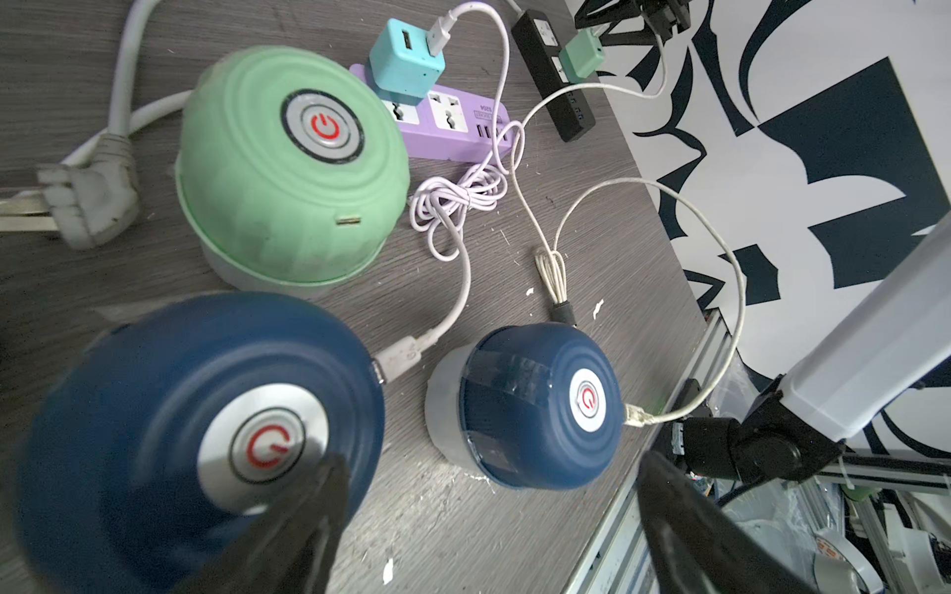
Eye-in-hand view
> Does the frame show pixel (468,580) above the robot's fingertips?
No.
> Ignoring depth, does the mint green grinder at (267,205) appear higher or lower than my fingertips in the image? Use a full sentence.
In the image, the mint green grinder at (267,205) appears higher than the fingertips.
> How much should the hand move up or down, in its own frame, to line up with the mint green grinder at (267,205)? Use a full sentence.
The gripper's vertical error to the mint green grinder at (267,205), expressed in its own frame, is 60 mm up.
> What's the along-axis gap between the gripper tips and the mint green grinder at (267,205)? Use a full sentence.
Counting only the direction the gripper points, the mint green grinder at (267,205) is ahead of the jaw tips by 50 mm.
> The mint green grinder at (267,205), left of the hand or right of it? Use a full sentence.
For alignment with the mint green grinder at (267,205), the direction of travel is left.
